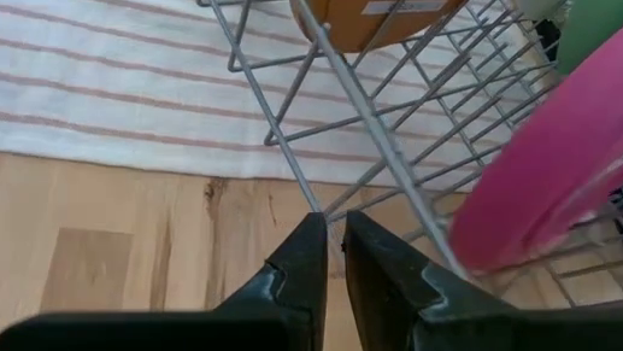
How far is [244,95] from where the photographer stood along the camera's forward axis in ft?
1.115

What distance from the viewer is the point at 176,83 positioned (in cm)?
32.1

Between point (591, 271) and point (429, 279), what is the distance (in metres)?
0.403

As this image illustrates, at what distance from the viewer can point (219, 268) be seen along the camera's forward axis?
0.273m

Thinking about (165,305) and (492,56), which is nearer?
(165,305)

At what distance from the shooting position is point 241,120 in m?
0.329

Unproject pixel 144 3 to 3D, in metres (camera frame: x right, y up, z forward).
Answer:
(-0.152, 0.156, 0.343)

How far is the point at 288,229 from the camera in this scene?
0.304 meters

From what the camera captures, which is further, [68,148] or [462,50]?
[462,50]

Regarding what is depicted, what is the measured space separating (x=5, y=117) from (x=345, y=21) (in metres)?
0.244

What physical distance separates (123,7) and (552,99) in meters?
0.335

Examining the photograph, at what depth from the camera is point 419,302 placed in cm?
6.1

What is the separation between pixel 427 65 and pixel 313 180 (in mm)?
214

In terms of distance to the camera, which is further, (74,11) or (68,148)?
(74,11)

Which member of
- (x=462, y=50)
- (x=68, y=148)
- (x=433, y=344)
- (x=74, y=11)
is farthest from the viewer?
(x=462, y=50)

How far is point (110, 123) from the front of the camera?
0.286 m

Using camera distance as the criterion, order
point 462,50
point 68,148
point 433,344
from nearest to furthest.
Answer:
point 433,344
point 68,148
point 462,50

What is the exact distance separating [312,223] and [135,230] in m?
0.208

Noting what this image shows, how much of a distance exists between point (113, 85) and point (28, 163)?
0.279ft

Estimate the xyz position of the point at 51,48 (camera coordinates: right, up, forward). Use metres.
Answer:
(-0.203, 0.099, 0.293)

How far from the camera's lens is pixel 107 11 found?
12.82 inches

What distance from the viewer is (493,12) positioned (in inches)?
21.40

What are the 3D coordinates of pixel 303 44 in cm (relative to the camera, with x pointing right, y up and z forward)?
(-0.9, 13.2, 39.0)
